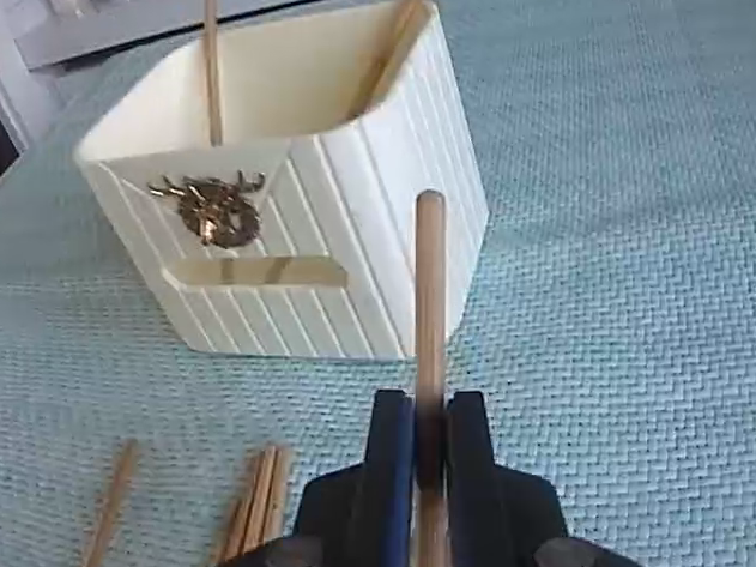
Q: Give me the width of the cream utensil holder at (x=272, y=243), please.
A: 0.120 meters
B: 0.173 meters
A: B
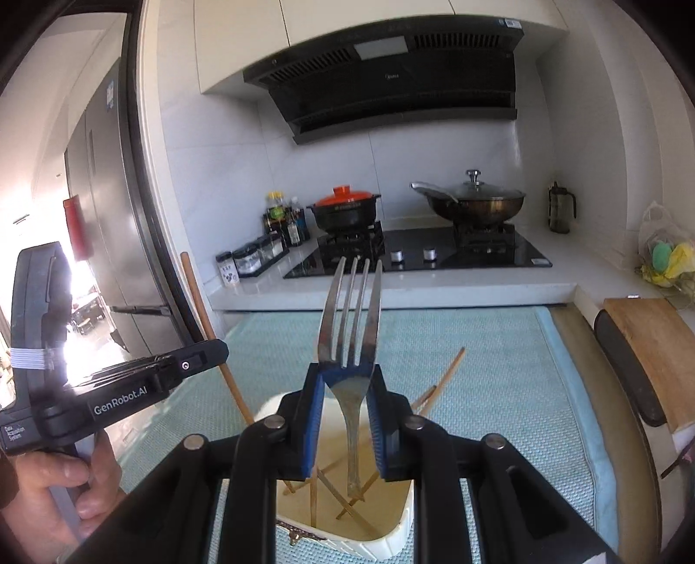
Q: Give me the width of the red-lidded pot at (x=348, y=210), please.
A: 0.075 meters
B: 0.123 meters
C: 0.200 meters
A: C
